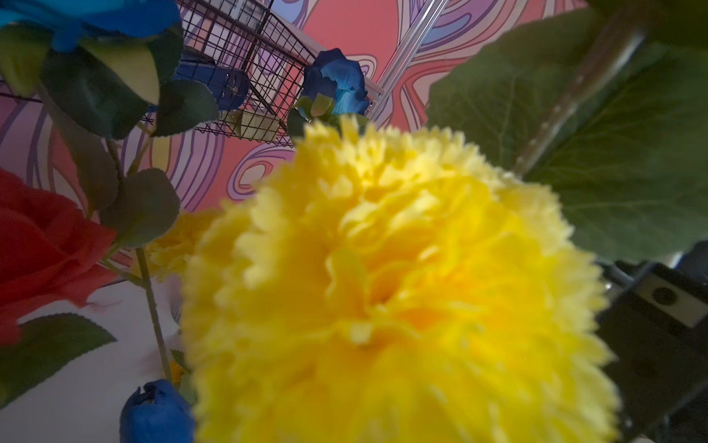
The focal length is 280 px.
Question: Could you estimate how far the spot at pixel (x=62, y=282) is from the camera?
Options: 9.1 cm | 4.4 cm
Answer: 9.1 cm

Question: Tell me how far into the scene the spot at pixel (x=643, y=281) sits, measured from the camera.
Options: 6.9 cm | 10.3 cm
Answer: 10.3 cm

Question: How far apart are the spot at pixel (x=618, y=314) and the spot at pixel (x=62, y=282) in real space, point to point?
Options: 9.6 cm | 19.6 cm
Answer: 19.6 cm

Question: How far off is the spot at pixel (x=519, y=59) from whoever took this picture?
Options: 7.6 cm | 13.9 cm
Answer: 7.6 cm

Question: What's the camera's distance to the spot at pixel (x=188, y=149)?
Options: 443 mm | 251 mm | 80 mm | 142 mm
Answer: 443 mm

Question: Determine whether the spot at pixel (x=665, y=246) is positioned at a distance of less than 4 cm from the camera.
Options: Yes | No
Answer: No

